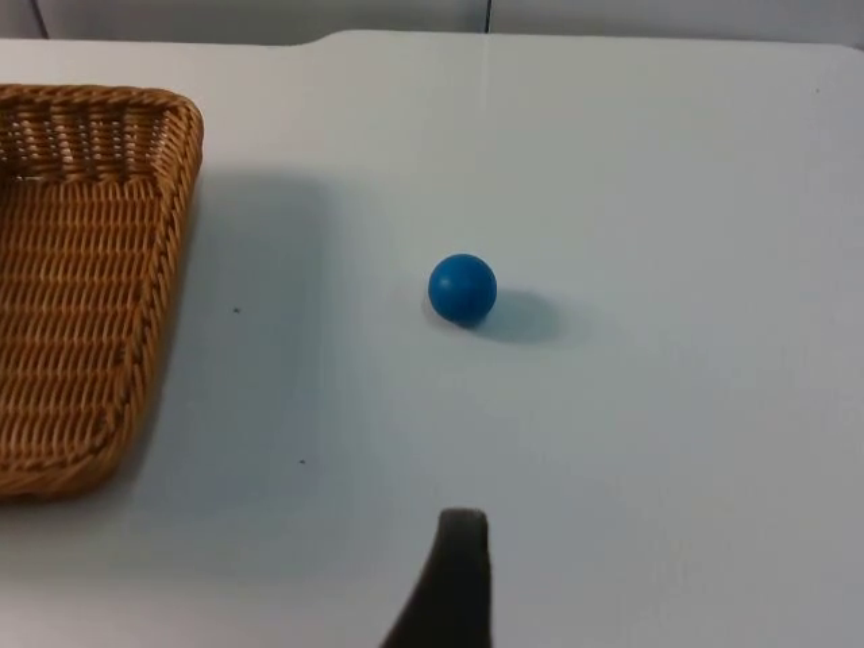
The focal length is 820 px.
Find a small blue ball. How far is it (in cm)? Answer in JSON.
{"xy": [462, 286], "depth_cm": 49.8}
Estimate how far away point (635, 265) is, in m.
0.568
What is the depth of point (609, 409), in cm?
49.0
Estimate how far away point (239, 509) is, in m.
0.438
